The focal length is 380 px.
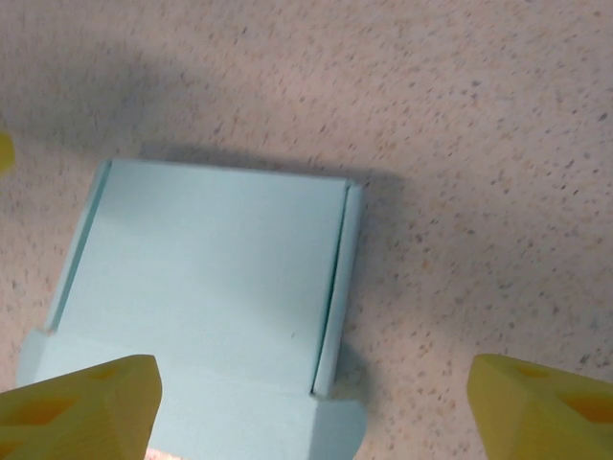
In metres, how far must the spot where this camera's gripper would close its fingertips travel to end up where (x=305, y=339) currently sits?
0.078

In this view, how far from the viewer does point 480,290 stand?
19.9cm

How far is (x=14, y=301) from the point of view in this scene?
0.841 feet

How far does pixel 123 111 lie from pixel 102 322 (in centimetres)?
16.9

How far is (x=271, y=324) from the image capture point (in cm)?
17.5

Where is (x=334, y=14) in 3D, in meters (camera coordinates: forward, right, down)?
(0.268, 0.019, -0.157)

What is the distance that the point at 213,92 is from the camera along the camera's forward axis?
0.271 m

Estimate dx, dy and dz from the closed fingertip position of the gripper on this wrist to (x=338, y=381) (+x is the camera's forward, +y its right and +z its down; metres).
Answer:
(0.108, 0.015, 0.045)

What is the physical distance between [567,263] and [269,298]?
0.511 feet

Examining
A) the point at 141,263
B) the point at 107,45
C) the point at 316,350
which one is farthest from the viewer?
the point at 107,45

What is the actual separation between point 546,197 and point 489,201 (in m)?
0.029

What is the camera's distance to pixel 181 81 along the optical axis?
0.279m

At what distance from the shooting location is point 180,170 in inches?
8.25

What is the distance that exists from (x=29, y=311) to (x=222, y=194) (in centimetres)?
17.0

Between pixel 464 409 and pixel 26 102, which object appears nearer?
pixel 464 409

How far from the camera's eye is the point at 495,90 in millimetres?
228

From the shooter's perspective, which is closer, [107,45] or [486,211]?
[486,211]

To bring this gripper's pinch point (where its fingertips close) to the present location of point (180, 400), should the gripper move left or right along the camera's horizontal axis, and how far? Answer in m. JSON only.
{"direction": "left", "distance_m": 0.061}

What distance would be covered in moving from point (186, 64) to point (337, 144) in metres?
0.139

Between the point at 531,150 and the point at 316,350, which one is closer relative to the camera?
the point at 316,350

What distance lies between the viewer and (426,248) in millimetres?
211

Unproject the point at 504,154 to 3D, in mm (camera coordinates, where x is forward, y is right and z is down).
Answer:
(216, 114, -46)

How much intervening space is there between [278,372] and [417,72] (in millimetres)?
201

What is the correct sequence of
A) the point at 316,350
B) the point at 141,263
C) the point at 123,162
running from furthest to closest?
1. the point at 123,162
2. the point at 141,263
3. the point at 316,350

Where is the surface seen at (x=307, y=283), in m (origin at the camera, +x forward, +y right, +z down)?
(0.177, 0.000, 0.023)

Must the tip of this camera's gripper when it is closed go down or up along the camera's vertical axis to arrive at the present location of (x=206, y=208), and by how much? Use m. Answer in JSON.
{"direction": "up", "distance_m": 0.048}

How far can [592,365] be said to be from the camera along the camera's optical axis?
0.591 feet
